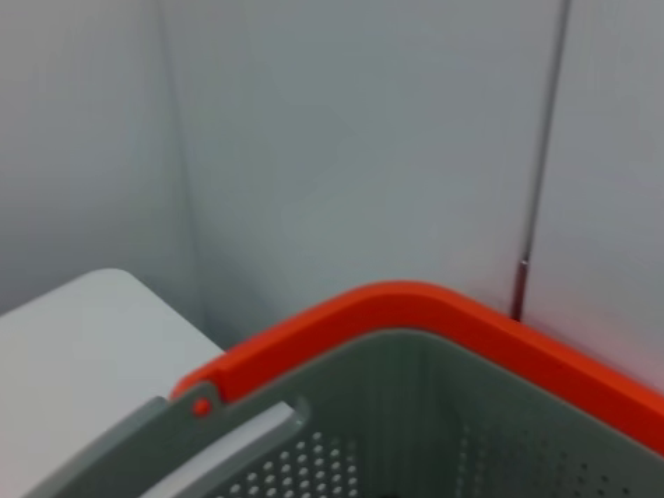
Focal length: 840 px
Query: Quick one: depth of pixel (18, 488)?
A) 31.1 centimetres
B) 56.0 centimetres
C) 100.7 centimetres
D) 17.3 centimetres
Result: B
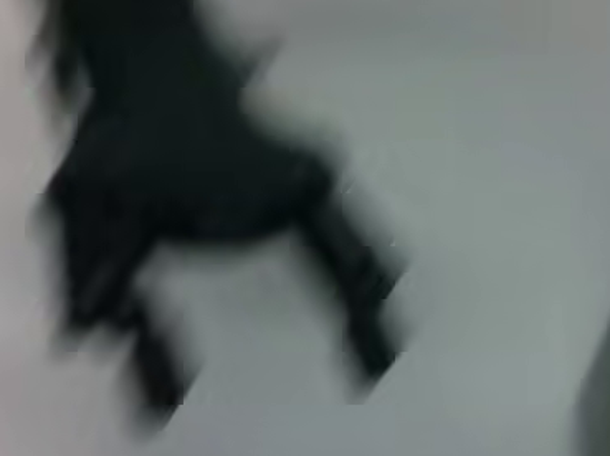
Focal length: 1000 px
Query: Quick one: depth of pixel (597, 14)?
A) 119.6 centimetres
B) 236.8 centimetres
C) 60.5 centimetres
Result: C
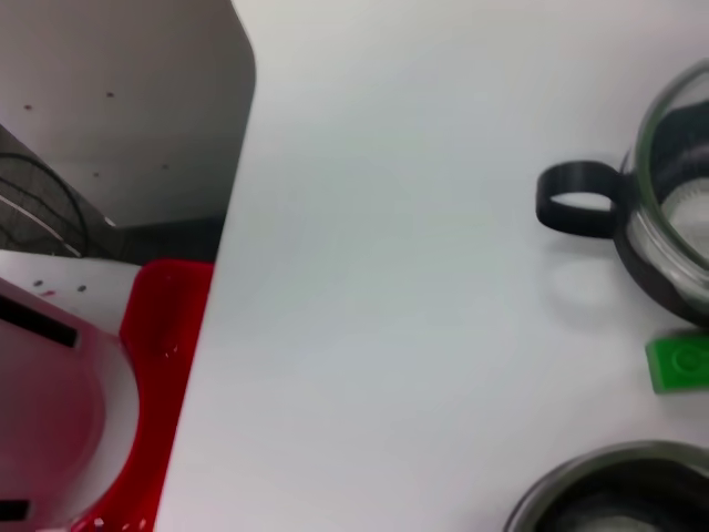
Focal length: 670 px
Query: Quick one: depth of pixel (505, 32)?
A) 13.5 centimetres
B) 25.9 centimetres
Result: B
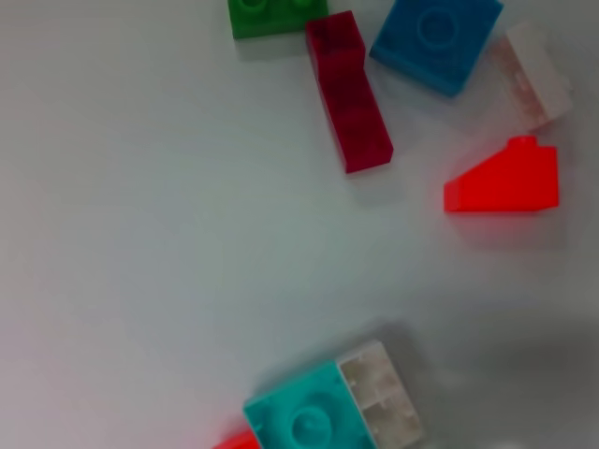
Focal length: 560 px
Query: Quick one: depth of pixel (197, 243)?
A) 29.4 centimetres
B) 18.4 centimetres
Result: B
